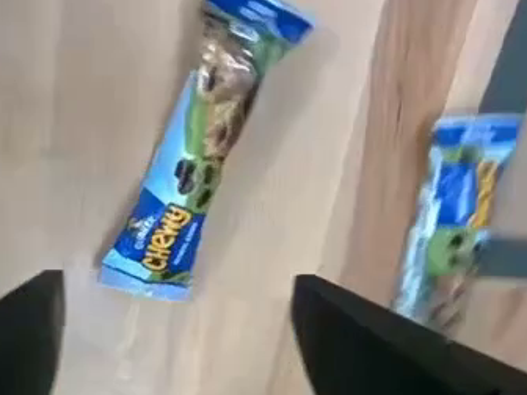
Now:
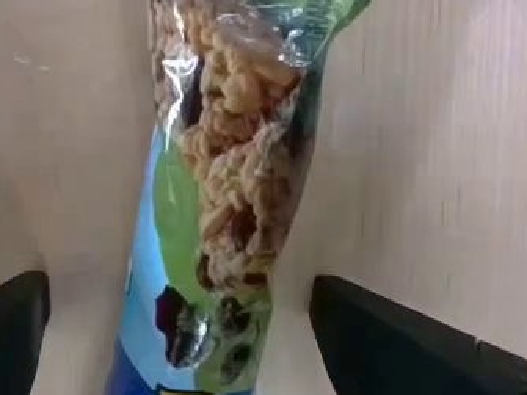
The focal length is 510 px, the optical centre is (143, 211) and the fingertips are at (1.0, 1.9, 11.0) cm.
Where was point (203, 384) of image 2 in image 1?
[188, 205]
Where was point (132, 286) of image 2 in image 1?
[160, 159]
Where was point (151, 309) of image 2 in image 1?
[172, 168]
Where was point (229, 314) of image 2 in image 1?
[207, 174]
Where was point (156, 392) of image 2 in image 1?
[167, 206]
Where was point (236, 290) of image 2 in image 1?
[213, 163]
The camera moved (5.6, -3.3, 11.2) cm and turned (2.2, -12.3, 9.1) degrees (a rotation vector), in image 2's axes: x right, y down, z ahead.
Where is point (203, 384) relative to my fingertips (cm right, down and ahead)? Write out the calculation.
Match in image 1: (188, 205)
Lens distortion: small
With the camera's turn undone = (188, 205) rotated by (-2.2, 12.3, -9.1) degrees = (302, 208)
Parallax in y = 208 − 384 = -176 px
Pixels from centre = 208 − 211 = -3 px
Depth = (focal length × move down − pixels from centre × move ahead) ÷ parallax = (510 × (-3.3) − (-3) × 11.2) ÷ (-176) = (-1683 − (-33.6)) ÷ (-176) = -1649.4 ÷ (-176) = 9.4 cm
Right of the camera = (x − centre x) × depth ÷ focal length = (203 − 143) × 9.4 ÷ 510 = 1.1 cm
Down from the camera = (y − centre y) × depth ÷ focal length = (384 − 211) × 9.4 ÷ 510 = 3.2 cm
Offset = (right, down, depth) − fingertips = (1.1, 3.2, 9.4) − (1.0, 1.9, 11.0) = (0.1, 1.3, -1.6) cm
Would the fingertips close on that exact spot? yes
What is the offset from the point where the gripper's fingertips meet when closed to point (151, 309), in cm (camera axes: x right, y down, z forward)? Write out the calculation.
Match in image 1: (172, 168)
Lens distortion: small
With the camera's turn undone = (172, 168) rotated by (-2.2, 12.3, -9.1) degrees = (278, 173)
Parallax in y = 173 − 309 = -136 px
Pixels from centre = 173 − 211 = -38 px
Depth = (focal length × move down − pixels from centre × move ahead) ÷ parallax = (510 × (-3.3) − (-38) × 11.2) ÷ (-136) = (-1683 − (-425.6)) ÷ (-136) = -1257.4 ÷ (-136) = 9.2 cm
Right of the camera = (x − centre x) × depth ÷ focal length = (151 − 143) × 9.2 ÷ 510 = 0.1 cm
Down from the camera = (y − centre y) × depth ÷ focal length = (309 − 211) × 9.2 ÷ 510 = 1.8 cm
Offset = (right, down, depth) − fingertips = (0.1, 1.8, 9.2) − (1.0, 1.9, 11.0) = (-0.9, -0.1, -1.8) cm
Would the fingertips close on that exact spot? yes
